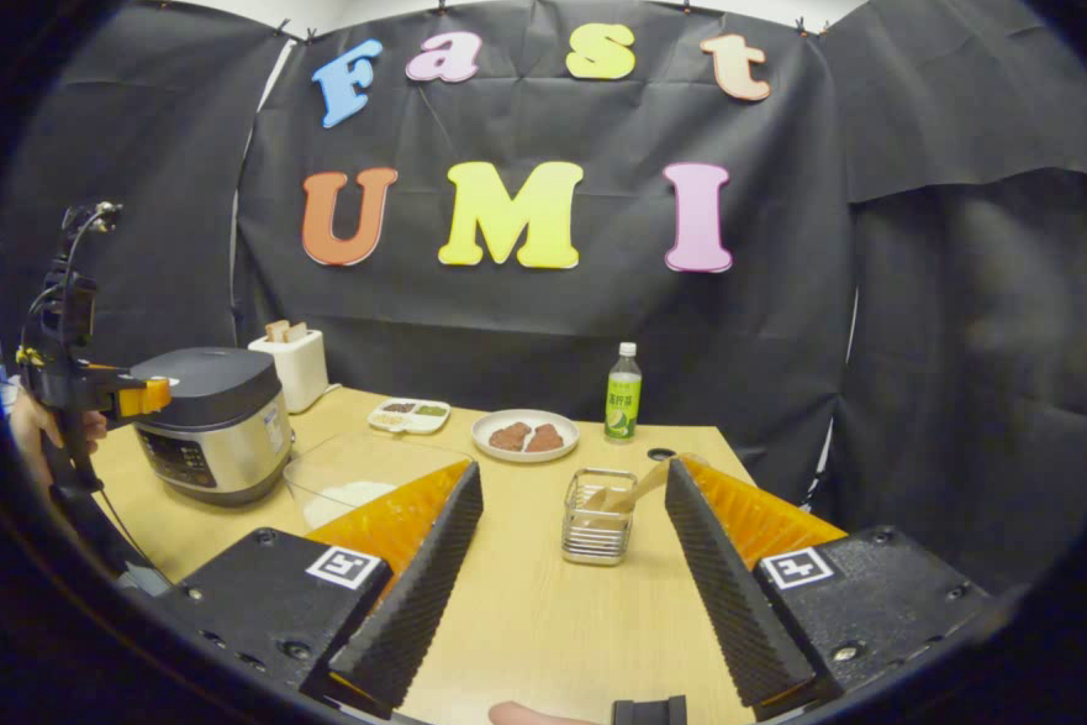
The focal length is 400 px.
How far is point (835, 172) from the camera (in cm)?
82.7
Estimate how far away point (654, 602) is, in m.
0.29
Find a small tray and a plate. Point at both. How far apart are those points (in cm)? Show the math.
Small tray: at (402, 423), depth ≈ 72.4 cm
Plate: at (506, 416), depth ≈ 79.1 cm
Offset across the image ≈ 20.7 cm
Depth offset = 79.1 − 72.4 = 6.7 cm
Straight-line distance = √(offset across the image² + depth offset²) = √(20.7² + 6.7²) = 21.8 cm
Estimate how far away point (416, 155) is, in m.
0.96
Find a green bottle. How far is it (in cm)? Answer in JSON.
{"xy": [622, 376], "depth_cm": 72.2}
